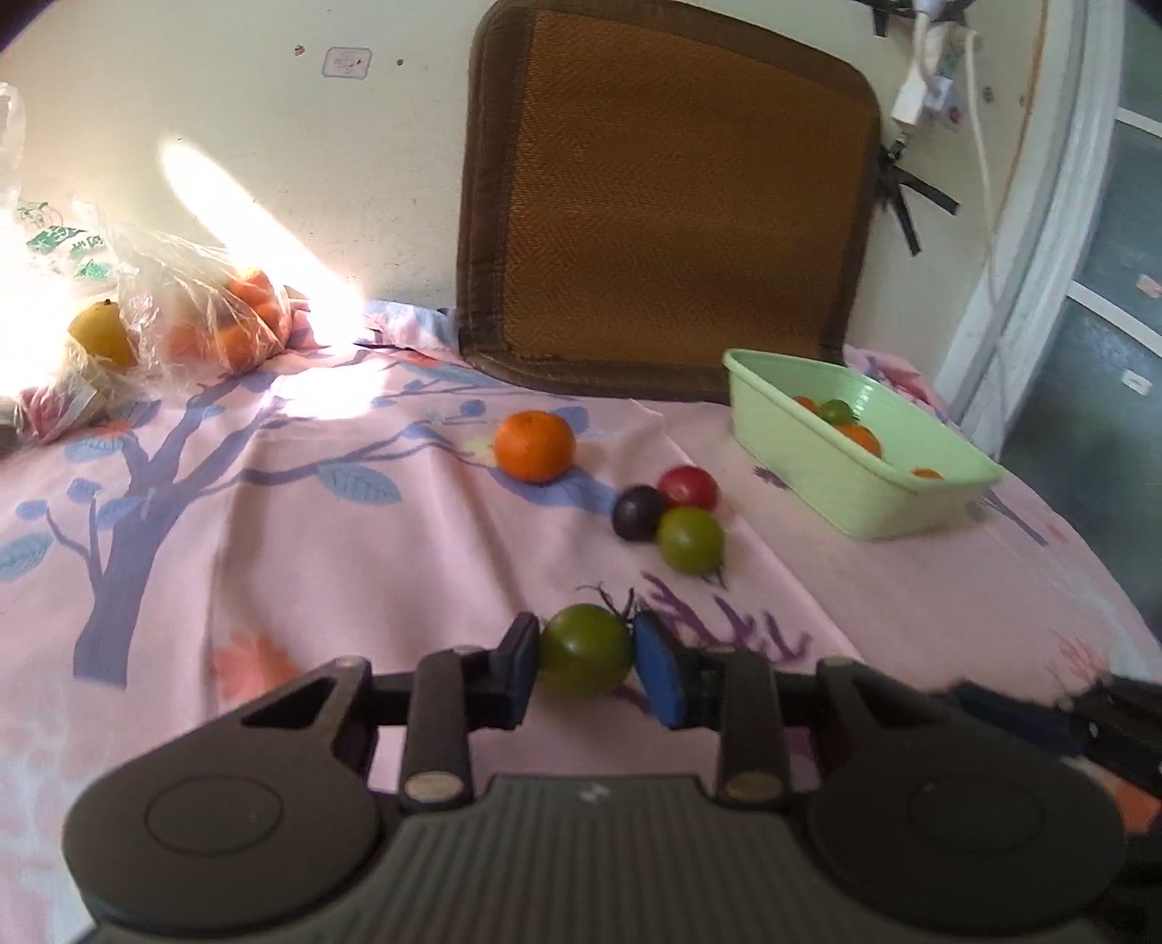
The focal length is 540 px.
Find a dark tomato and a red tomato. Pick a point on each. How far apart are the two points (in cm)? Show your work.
Dark tomato: pixel (638, 513), depth ≈ 22.4 cm
Red tomato: pixel (688, 487), depth ≈ 24.1 cm
Offset in the image plane ≈ 2.7 cm
Depth offset = 24.1 − 22.4 = 1.7 cm
Total distance = √(offset in the image plane² + depth offset²) = √(2.7² + 1.7²) = 3.2 cm
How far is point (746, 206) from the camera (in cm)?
39.7
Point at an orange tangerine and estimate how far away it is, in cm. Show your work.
Pixel: (534, 445)
Edges: (493, 440), (575, 453)
Span in pixels = √((575 − 493)² + (453 − 440)²) = 83 px
True span ≈ 3.9 cm
Depth = focal length × true span / span in pixels = 540 × 3.9 / 83 = 25.4 cm
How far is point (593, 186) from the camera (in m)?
0.36
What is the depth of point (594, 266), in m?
0.40
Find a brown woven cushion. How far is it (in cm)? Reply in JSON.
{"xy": [669, 204], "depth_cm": 38.1}
